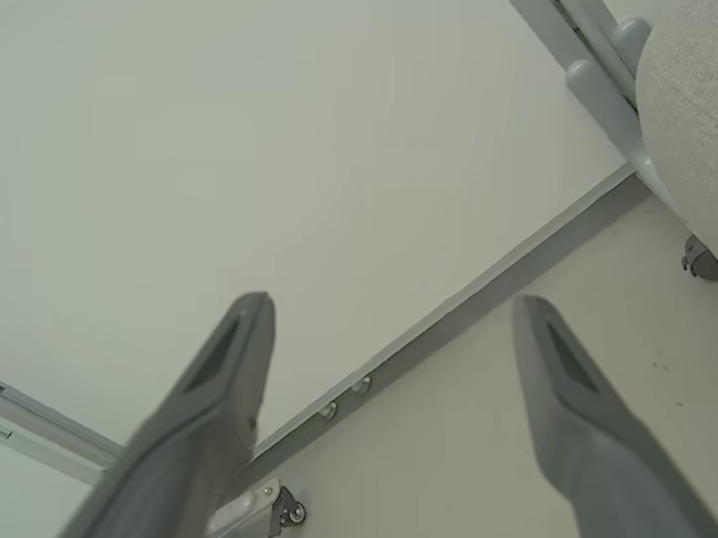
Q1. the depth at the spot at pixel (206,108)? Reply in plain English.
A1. The distance from the camera to the spot at pixel (206,108) is 748 mm.

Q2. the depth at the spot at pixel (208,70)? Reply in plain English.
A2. The distance from the camera to the spot at pixel (208,70) is 722 mm.

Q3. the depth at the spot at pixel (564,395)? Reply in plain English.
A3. The distance from the camera to the spot at pixel (564,395) is 86 mm.

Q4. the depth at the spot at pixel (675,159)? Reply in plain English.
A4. The distance from the camera to the spot at pixel (675,159) is 410 mm.

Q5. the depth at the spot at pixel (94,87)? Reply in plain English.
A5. The distance from the camera to the spot at pixel (94,87) is 731 mm.

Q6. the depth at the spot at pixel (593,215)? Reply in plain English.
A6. The distance from the camera to the spot at pixel (593,215) is 884 mm.

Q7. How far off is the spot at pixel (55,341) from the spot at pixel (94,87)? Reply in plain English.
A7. The 3D distance between the spot at pixel (94,87) and the spot at pixel (55,341) comes to 433 mm.

